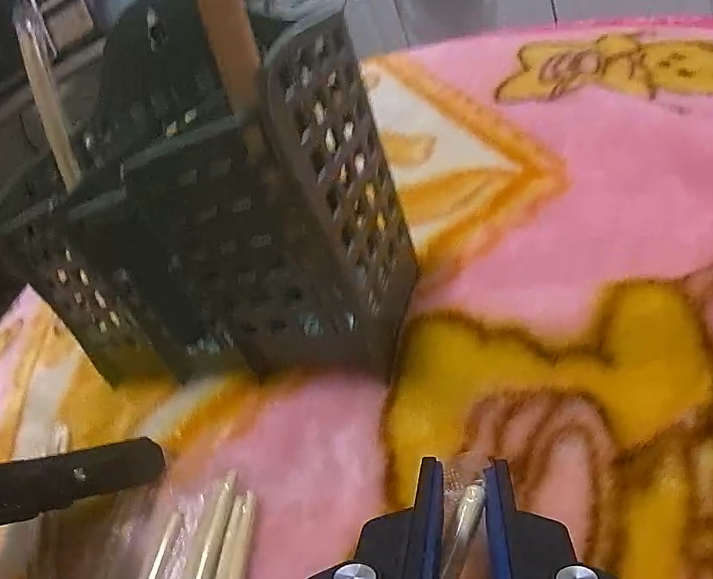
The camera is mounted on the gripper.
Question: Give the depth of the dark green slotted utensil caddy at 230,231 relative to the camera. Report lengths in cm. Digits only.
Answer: 16.9

